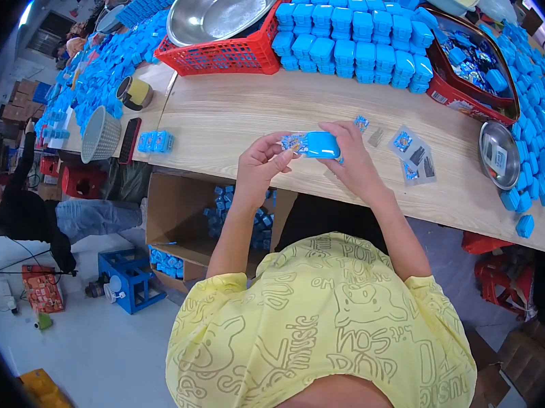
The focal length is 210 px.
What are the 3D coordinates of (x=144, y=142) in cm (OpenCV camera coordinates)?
(-38.5, -18.3, 52.1)

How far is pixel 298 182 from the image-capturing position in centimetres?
43.3

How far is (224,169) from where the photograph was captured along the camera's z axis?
0.485 m

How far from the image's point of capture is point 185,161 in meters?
0.515

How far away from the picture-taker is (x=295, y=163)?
1.412ft

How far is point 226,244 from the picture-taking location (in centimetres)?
36.1

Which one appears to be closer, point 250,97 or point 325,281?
point 325,281

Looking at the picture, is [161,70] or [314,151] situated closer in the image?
[314,151]

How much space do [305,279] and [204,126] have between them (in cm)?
44.4

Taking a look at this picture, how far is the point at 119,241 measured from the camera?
1.465 m

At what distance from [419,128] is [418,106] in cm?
5.8

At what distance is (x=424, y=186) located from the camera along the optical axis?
0.354 metres

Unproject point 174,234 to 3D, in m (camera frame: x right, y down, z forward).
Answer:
(-0.536, 0.165, 1.040)

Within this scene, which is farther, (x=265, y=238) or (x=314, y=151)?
(x=265, y=238)

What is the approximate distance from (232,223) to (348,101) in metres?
0.358

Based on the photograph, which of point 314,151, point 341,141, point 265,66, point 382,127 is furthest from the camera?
point 265,66

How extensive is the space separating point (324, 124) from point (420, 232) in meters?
1.082

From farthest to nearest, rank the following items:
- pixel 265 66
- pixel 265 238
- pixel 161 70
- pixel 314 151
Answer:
pixel 265 238
pixel 161 70
pixel 265 66
pixel 314 151

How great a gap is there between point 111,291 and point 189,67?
1512 mm

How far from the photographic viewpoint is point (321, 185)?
425 mm

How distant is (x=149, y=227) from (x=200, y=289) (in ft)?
2.305

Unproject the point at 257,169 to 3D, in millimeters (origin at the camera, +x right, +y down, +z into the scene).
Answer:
(-23, -52, 312)

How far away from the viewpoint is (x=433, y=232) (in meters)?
0.954
